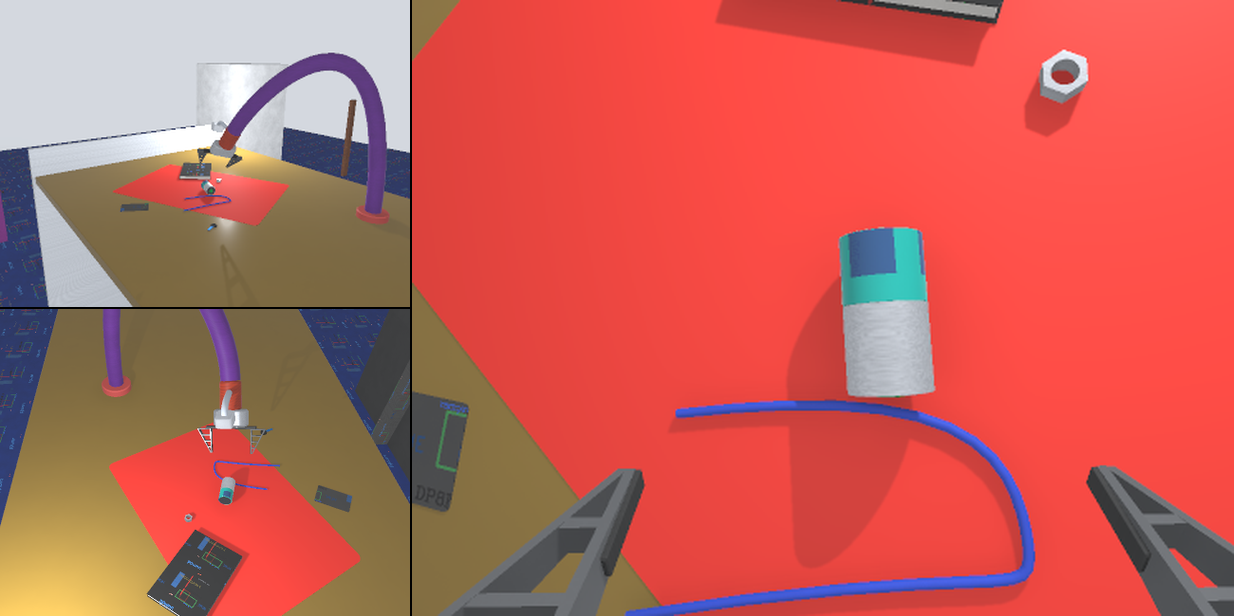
<question>How far would I have to move to get from the spot at [828, 88] to the spot at [656, 495] in a straight line? Use centimeters.</question>
<answer>roughly 20.0 cm</answer>
<question>between the battery at [884, 313] and the spot at [608, 345] which is further from camera</question>
<answer>the spot at [608, 345]</answer>
<question>Checking: how far is the nut at [1067, 65] from my camera right now? Use centimeters.</question>
<answer>roughly 20.4 cm</answer>
<question>The spot at [1059, 108] — depth? Use centimeters.</question>
<answer>roughly 20.7 cm</answer>
<question>Give me the range from the camera to the spot at [1224, 36]. Use centimeters.</question>
<answer>roughly 19.5 cm</answer>
